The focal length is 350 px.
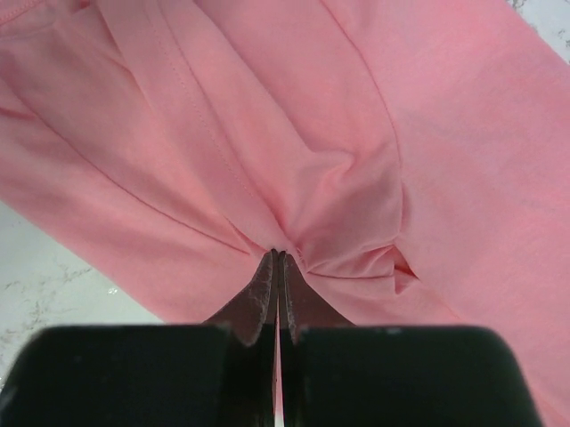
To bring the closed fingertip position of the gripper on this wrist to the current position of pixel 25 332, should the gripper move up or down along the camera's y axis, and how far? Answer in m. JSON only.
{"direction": "down", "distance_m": 0.038}

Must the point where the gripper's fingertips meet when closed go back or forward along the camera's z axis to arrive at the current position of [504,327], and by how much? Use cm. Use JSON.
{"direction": "forward", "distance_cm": 2.3}

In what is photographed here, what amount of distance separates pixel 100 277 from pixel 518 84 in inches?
8.89

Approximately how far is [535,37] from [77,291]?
25.7 centimetres

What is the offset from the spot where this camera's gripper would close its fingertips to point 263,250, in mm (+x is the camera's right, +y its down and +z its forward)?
(-7, -4, 13)

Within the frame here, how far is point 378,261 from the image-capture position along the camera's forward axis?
0.162 metres

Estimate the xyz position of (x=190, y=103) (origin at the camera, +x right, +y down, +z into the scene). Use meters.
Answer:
(-0.042, -0.050, 0.156)

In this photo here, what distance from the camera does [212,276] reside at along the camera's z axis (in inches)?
6.57

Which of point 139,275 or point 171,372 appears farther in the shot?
point 139,275

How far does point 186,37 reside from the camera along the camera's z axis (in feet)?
0.511

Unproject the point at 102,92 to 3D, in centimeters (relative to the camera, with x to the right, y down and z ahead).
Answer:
(-8.5, -5.8, 16.3)

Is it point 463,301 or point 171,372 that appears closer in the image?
point 171,372

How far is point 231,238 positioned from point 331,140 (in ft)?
0.215

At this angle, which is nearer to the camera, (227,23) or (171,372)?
(171,372)

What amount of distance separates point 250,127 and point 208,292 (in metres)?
0.080

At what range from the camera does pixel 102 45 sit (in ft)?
0.519

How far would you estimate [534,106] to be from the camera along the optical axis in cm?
16.8

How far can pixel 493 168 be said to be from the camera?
0.168 metres

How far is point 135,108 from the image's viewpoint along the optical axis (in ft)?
0.535

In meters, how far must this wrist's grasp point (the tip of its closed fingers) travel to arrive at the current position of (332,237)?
0.029

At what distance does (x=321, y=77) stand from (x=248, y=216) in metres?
0.072

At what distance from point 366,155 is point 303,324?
10.1 centimetres

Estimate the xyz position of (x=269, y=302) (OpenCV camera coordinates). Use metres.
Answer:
(-0.004, 0.024, 0.093)

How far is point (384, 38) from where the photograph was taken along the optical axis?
15.9 cm

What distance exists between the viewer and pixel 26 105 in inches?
6.37
